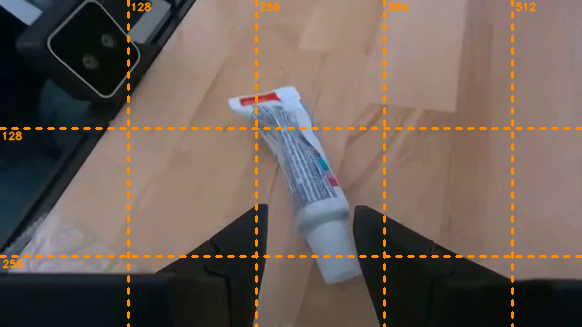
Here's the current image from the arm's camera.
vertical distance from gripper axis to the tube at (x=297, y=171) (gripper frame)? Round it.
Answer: 1 cm up.
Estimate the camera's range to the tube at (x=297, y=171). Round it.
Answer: Approx. 12 cm.
